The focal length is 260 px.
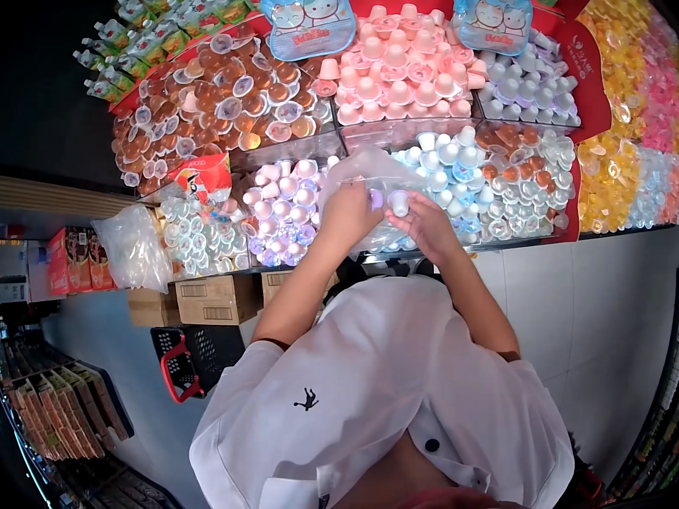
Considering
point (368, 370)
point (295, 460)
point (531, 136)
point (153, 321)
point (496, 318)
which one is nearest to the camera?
point (295, 460)

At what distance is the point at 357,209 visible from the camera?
1.362ft

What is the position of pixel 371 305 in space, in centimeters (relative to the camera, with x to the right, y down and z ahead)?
(4.8, 7.5, 38.3)

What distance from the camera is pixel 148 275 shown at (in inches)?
24.79

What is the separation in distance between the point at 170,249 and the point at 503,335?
0.846 meters

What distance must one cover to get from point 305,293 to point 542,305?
68.35 inches

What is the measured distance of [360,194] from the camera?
16.59 inches

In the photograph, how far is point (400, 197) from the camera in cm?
44.6

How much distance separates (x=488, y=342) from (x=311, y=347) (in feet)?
0.968

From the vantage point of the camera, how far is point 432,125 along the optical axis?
48.5 cm

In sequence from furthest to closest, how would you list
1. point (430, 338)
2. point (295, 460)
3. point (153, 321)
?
point (153, 321) > point (430, 338) > point (295, 460)

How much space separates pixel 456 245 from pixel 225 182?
455 millimetres

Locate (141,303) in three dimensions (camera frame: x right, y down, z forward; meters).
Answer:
(-1.033, 0.255, 1.052)

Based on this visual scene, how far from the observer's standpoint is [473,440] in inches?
6.59

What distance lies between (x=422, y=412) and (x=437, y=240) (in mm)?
276

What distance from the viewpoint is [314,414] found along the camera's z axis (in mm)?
216

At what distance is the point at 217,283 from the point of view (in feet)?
3.198

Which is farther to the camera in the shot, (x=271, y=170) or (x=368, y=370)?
(x=271, y=170)

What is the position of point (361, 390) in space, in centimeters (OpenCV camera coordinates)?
(2.1, 13.6, 23.4)

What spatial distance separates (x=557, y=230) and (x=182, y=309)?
56.92 inches

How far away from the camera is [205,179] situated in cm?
48.8

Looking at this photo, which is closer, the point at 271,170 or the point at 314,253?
the point at 314,253
